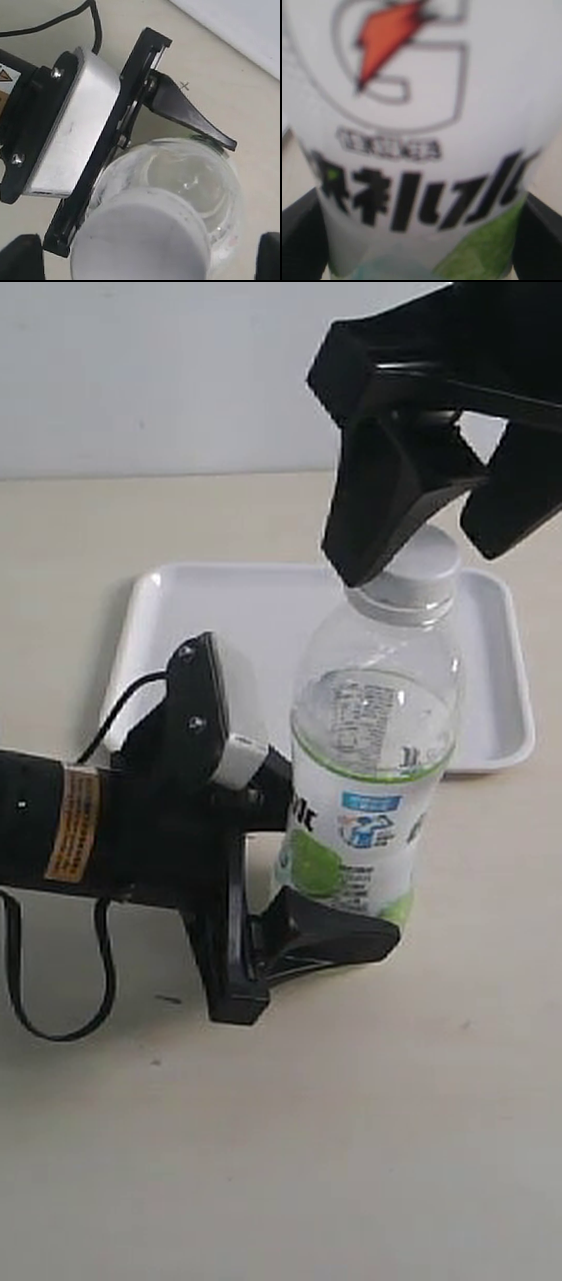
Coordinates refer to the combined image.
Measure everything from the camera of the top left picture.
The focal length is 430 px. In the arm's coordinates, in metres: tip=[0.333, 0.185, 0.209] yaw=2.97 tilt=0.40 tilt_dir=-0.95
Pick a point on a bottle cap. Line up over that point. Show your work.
Bottle cap: at (139, 271)
Where the gripper would land: (152, 266)
Offset right in the picture ≈ -0.003 m
Offset up in the picture ≈ -0.001 m
Picture right, in the arm's axes = (cos(yaw), sin(yaw)) = (cos(2.97), sin(2.97)) = (-0.985, 0.171)
Picture up, in the arm's axes = (-sin(yaw), cos(yaw)) = (-0.171, -0.985)
Move = offset right × picture right + offset up × picture up = -0.003 × (-0.985, 0.171) + (-0.001) × (-0.171, -0.985) = (0.003, 0.000) m
Goal = tip + move = (0.333, 0.185) + (0.003, 0.000) = (0.336, 0.185) m
Length of the move = √(0.003² + 0.000²) = 0.003 m
Lined up already (within 0.02 m)? 0.003 < 0.02, so yes
